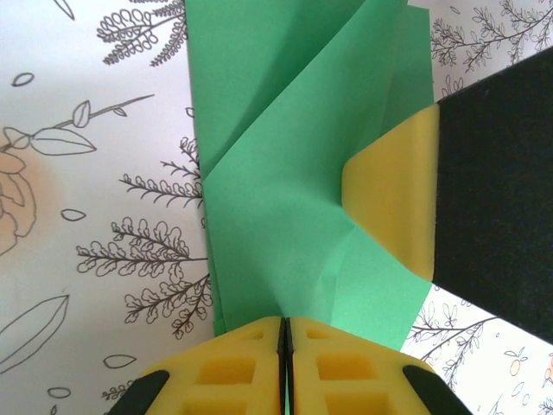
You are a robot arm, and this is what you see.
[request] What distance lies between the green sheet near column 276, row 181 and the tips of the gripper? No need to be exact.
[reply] 4 cm
